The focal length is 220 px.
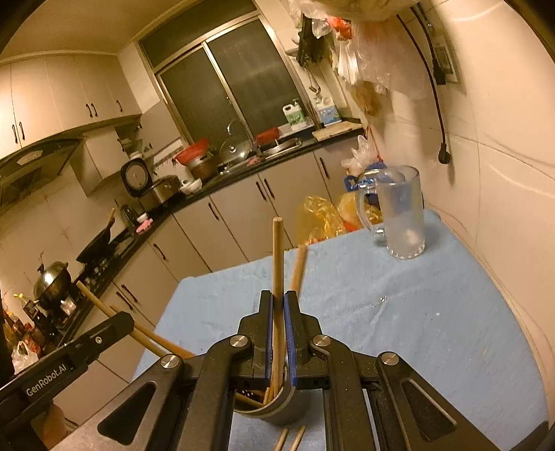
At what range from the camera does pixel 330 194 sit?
138.0 cm

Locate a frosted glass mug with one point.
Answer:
(401,214)

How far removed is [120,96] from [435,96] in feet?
7.186

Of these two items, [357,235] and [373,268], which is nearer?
[373,268]

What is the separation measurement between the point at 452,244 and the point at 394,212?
0.484ft

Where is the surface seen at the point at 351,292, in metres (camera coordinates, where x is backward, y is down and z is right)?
(-0.345, 0.111, 0.124)

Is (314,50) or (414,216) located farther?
(314,50)

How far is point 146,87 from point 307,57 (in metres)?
1.452

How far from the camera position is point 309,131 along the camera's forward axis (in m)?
1.646

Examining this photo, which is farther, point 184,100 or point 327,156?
point 184,100

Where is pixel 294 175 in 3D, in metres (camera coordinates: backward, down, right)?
(-1.336, -0.310, 0.105)

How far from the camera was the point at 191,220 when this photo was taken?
1.539 metres

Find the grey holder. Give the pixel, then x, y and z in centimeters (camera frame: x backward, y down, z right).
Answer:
[282,408], at (-16.1, 17.7, 0.5)

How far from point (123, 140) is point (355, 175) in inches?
75.17

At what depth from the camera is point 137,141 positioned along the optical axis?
170.8 cm

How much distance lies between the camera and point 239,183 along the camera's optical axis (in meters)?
1.391

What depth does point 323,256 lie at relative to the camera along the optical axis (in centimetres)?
45.6

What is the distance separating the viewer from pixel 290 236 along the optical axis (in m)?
1.556

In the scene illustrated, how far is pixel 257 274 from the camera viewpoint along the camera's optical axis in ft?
1.628
